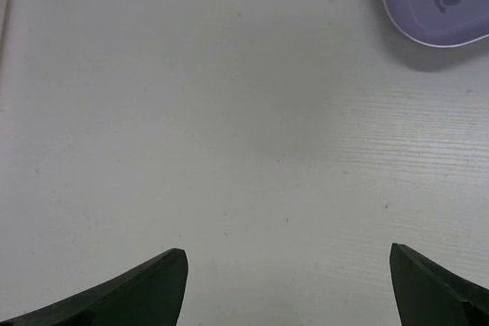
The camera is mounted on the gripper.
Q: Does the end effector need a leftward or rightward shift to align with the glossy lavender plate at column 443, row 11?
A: right
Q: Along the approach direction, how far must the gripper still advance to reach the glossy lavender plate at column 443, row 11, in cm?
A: 24.2
